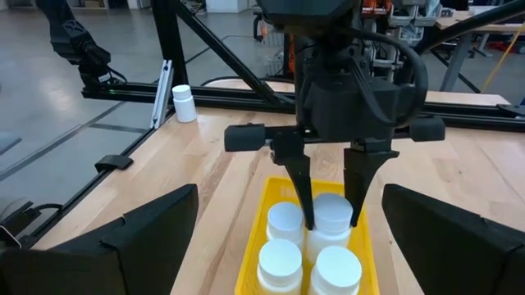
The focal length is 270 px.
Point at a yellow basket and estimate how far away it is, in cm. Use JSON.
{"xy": [280, 191], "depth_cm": 32.3}
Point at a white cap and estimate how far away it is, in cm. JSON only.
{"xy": [332, 207], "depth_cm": 23.6}
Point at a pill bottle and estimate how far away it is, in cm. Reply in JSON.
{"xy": [285, 228], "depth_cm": 24.3}
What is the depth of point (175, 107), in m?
0.55
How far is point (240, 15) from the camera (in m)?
5.29
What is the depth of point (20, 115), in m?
2.41
